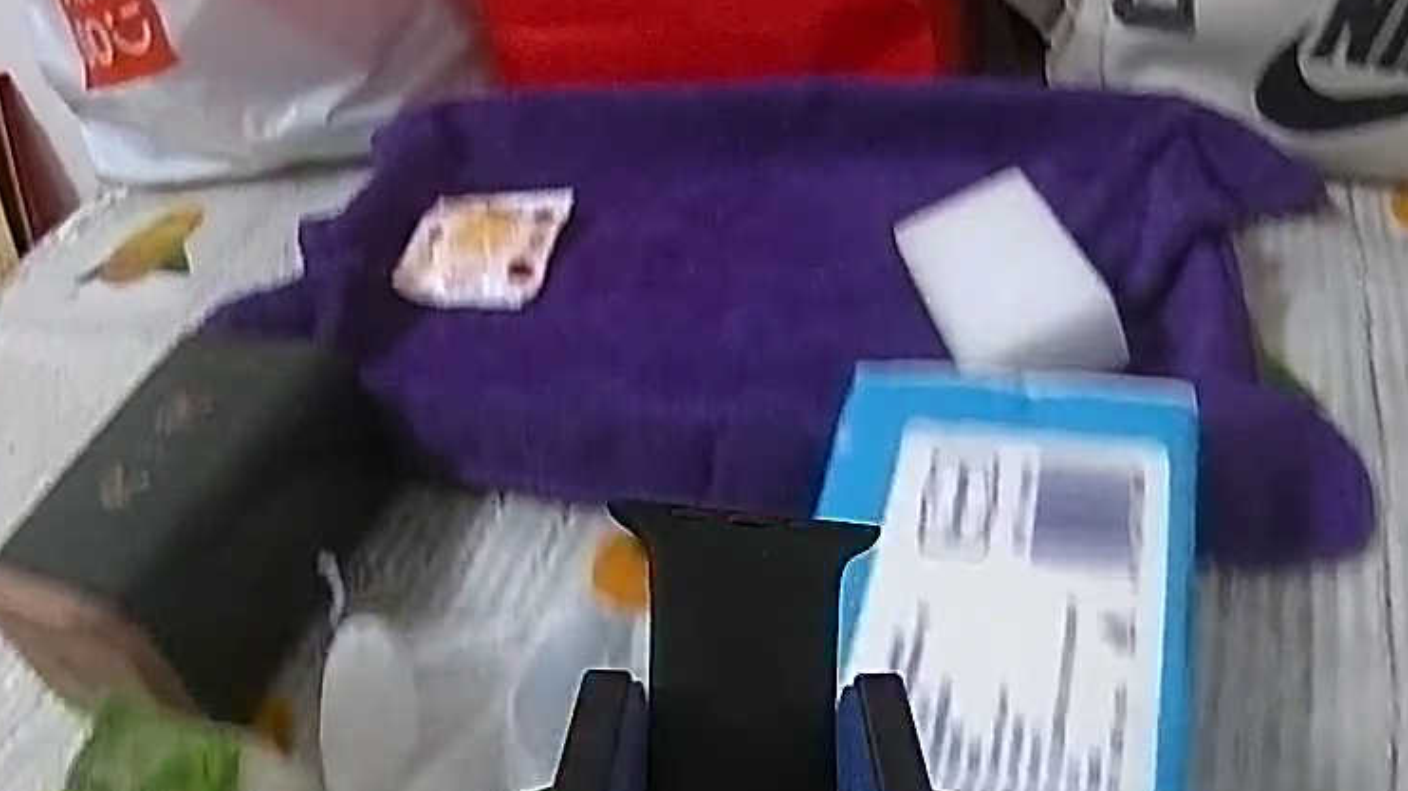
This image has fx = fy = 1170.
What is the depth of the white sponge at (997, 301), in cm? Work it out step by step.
Actual size ≈ 5.1 cm
Edge pixels: (940, 330), (1086, 257)
Apparent size = √((1086 − 940)² + (330 − 257)²) = 163 px
Distance = focal length × actual size / apparent size = 1170 × 5.1 / 163 = 36.6 cm
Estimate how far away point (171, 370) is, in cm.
34.8
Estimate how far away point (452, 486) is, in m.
0.38
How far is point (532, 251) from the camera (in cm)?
46.3
